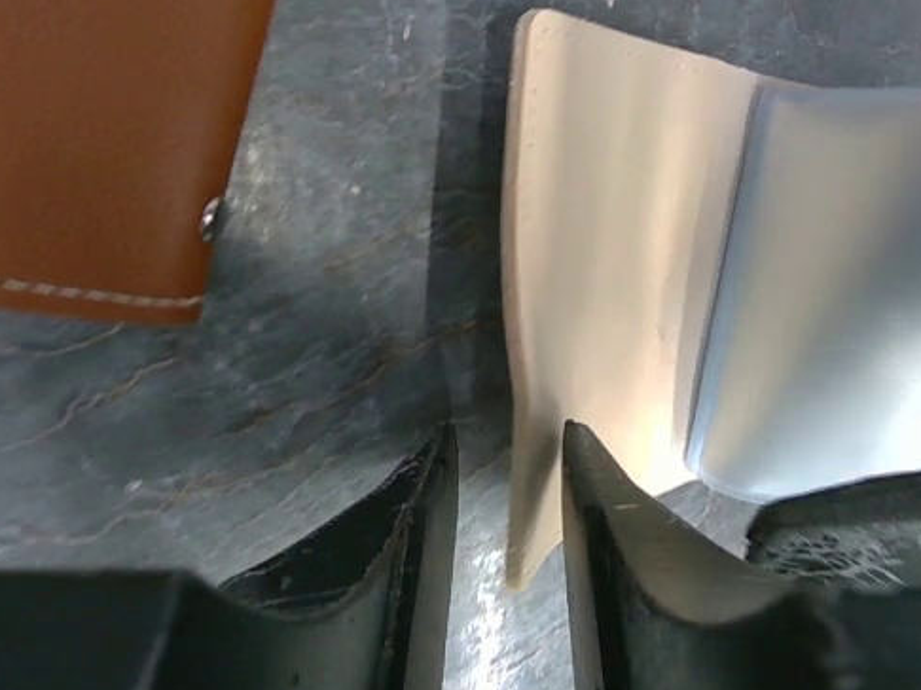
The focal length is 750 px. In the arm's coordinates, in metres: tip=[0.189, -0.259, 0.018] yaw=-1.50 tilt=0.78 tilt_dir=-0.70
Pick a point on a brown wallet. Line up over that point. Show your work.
Brown wallet: at (82, 35)
Going straight down, the gripper lands at: (506, 448)
Error right in the image ≈ -0.064 m
Error up in the image ≈ 0.074 m
Image right, in the arm's axes = (cos(yaw), sin(yaw)) = (cos(-1.50), sin(-1.50)) = (0.071, -0.997)
Image up, in the arm's axes = (-sin(yaw), cos(yaw)) = (0.997, 0.071)
Move = error right · image right + error up · image up = -0.064 · (0.071, -0.997) + 0.074 · (0.997, 0.071) = (0.069, 0.069) m
New position = tip + move = (0.189, -0.259) + (0.069, 0.069) = (0.258, -0.190) m
Distance to move = √(0.069² + 0.069²) = 0.098 m
Lined up before the move (within 0.02 m)? 0.098 ≥ 0.02, so no
